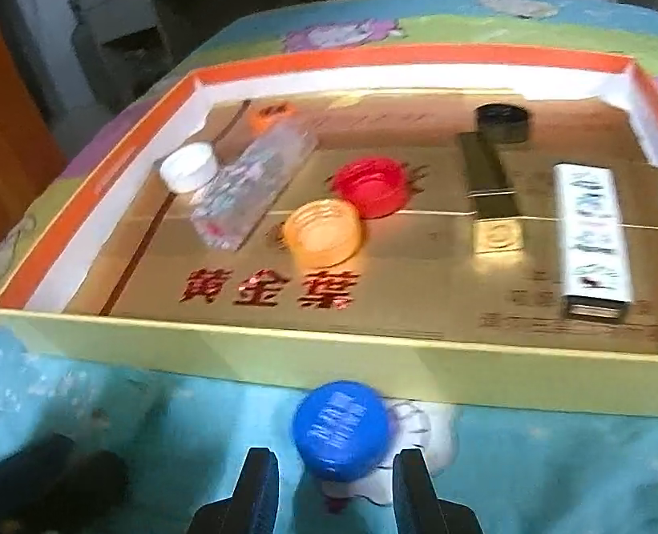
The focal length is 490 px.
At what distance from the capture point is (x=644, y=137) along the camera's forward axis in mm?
228

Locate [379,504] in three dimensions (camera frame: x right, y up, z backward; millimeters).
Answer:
(14, -67, -129)

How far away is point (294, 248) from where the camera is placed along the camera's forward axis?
203 mm

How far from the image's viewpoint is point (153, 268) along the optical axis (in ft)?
0.743

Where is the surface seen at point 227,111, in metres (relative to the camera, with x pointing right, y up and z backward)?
(-0.073, 0.114, -0.341)

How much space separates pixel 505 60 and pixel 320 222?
17.3 centimetres

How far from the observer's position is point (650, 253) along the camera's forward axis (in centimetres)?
17.2

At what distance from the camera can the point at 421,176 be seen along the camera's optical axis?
22.8cm

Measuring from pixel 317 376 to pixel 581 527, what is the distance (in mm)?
92

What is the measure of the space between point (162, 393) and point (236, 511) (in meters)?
0.096

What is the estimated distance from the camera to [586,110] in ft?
0.842

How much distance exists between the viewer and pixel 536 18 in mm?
417

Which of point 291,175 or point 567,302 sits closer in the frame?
point 567,302

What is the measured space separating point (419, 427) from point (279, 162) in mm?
144

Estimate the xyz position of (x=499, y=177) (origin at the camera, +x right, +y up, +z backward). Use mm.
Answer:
(69, 38, -191)

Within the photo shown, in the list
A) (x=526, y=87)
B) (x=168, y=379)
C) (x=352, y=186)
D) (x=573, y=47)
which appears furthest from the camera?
(x=573, y=47)

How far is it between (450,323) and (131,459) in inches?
4.86

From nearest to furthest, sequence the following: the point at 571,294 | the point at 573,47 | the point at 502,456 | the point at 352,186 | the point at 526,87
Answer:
the point at 502,456
the point at 571,294
the point at 352,186
the point at 526,87
the point at 573,47

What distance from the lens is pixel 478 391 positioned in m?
0.139

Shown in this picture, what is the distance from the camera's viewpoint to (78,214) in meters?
0.239

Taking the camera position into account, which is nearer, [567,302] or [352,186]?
[567,302]

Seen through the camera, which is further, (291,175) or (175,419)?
(291,175)

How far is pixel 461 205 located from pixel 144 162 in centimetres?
19.3
